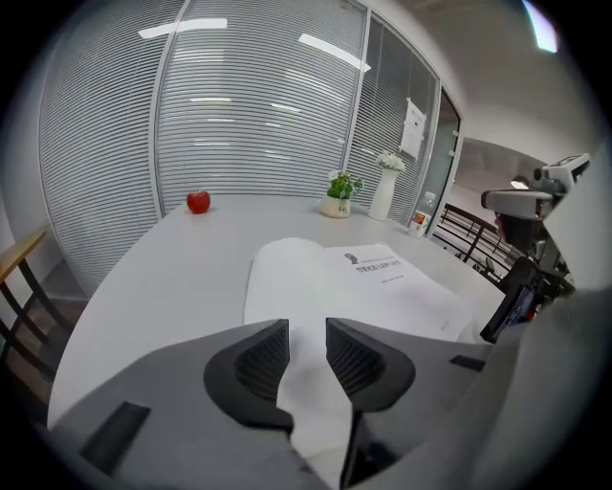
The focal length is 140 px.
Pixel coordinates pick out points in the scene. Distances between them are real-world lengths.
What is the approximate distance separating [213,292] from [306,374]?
15.9 centimetres

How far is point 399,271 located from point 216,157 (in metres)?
0.901

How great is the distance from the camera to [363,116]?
0.765m

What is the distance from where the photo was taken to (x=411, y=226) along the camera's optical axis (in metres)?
0.534

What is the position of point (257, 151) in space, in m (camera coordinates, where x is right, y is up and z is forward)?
(-0.276, 0.509, 0.676)

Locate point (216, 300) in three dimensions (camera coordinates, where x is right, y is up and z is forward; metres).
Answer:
(-0.123, -0.073, 0.168)

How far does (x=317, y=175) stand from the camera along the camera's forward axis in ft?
2.908

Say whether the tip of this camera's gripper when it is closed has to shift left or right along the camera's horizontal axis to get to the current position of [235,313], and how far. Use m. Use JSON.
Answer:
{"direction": "left", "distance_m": 0.098}

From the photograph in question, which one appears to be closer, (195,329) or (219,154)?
(195,329)

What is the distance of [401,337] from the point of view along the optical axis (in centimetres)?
6.4

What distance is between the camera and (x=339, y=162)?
0.894 metres

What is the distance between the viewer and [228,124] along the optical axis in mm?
543

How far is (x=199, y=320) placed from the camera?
13.7cm

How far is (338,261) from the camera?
0.890 ft

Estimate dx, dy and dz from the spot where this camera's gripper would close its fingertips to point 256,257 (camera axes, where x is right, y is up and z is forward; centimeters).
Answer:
(-10.2, 3.1, 14.1)

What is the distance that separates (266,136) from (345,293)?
845mm

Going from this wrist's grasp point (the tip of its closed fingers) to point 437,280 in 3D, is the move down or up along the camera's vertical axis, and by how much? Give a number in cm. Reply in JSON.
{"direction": "down", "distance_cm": 3.0}

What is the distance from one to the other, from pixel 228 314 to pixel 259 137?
837mm

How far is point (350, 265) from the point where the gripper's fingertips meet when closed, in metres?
0.170

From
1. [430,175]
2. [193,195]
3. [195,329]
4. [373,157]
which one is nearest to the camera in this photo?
[195,329]

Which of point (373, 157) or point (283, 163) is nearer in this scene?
point (283, 163)

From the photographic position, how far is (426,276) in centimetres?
26.0

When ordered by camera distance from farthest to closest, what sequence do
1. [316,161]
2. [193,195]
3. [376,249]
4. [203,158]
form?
[316,161]
[203,158]
[193,195]
[376,249]

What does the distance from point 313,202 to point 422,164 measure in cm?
145.4

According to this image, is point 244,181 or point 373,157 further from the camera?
point 373,157

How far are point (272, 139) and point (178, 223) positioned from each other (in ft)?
2.098

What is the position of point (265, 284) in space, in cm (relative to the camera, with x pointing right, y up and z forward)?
(-6.0, -5.4, 19.3)
